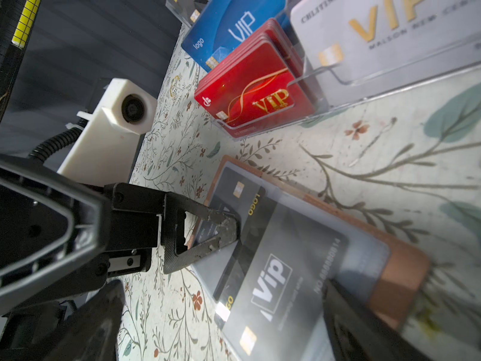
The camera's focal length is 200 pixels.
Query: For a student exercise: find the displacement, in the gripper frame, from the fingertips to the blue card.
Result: Right 0.006 meters / up 0.115 meters / forward 0.106 meters
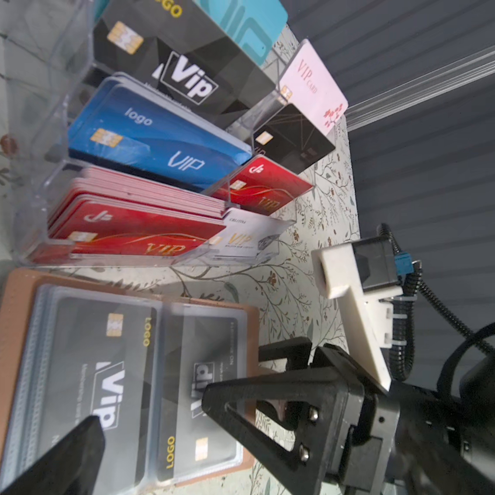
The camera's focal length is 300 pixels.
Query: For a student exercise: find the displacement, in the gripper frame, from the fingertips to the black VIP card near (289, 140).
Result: Right 0.033 meters / up 0.066 meters / forward 0.167 meters
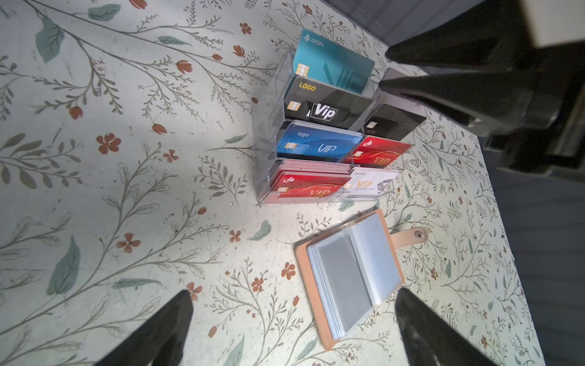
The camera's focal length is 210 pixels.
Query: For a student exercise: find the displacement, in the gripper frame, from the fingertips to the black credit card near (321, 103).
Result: Right 0.029 meters / up 0.064 meters / forward 0.138 meters
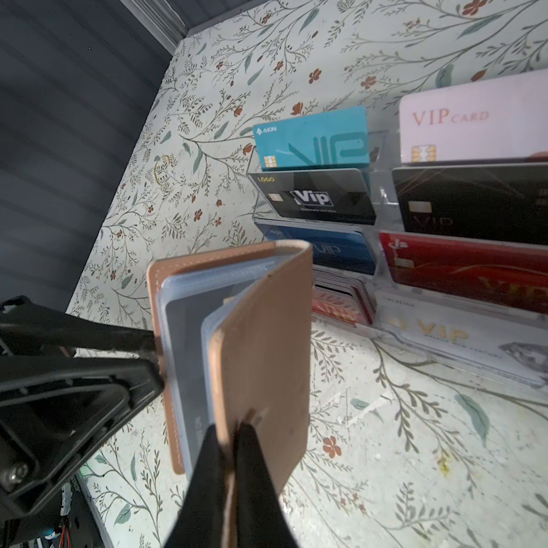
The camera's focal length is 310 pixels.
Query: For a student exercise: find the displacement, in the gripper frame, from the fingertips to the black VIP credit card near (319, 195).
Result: Right 0.064 meters / up 0.033 meters / forward 0.151 meters
